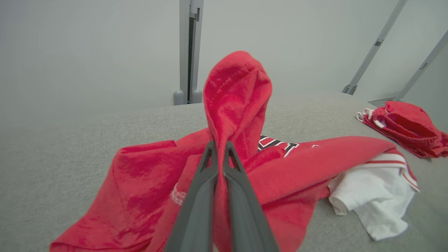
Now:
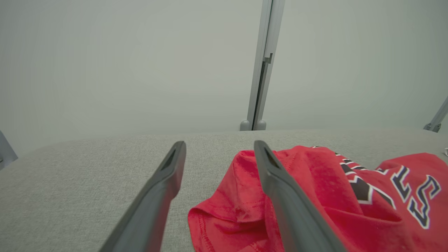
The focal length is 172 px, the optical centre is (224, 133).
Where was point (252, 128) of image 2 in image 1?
[187, 99]
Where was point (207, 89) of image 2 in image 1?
[122, 53]
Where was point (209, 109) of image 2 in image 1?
[131, 79]
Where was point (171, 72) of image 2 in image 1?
[65, 31]
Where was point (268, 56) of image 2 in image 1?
[195, 11]
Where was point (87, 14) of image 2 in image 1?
out of view
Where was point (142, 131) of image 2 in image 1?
[44, 113]
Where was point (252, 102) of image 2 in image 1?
[183, 68]
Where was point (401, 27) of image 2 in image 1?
out of view
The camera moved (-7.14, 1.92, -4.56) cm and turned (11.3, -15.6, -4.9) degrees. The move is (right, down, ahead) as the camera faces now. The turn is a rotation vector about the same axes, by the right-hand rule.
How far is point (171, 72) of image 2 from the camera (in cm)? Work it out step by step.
Match in image 1: (65, 31)
Lens distortion: too large to triangulate
Depth ≈ 59.4 cm
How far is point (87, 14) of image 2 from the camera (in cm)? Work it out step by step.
Match in image 1: out of view, so can't triangulate
Depth ≈ 47.5 cm
